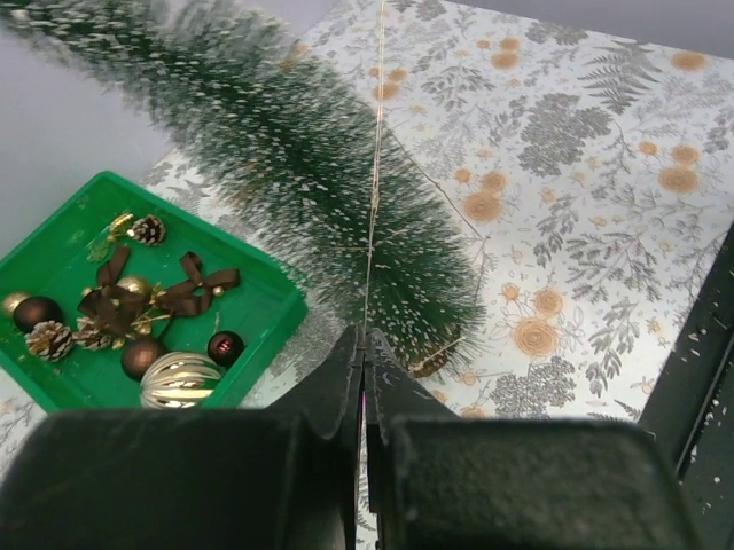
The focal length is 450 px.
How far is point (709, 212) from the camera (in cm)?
47.5
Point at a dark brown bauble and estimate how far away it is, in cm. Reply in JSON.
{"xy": [37, 309], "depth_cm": 51.8}
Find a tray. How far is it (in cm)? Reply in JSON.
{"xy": [67, 232], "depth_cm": 58.2}
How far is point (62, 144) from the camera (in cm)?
56.4
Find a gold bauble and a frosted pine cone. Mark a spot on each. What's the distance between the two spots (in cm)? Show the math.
Gold bauble: pixel (14, 298), depth ≈ 53.9 cm
Frosted pine cone: pixel (49, 343), depth ≈ 49.3 cm
Offset across the image ≈ 9.0 cm
Depth offset = 53.9 − 49.3 = 4.6 cm
Distance = √(offset across the image² + depth offset²) = √(9.0² + 4.6²) = 10.1 cm
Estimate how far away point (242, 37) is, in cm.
19.9
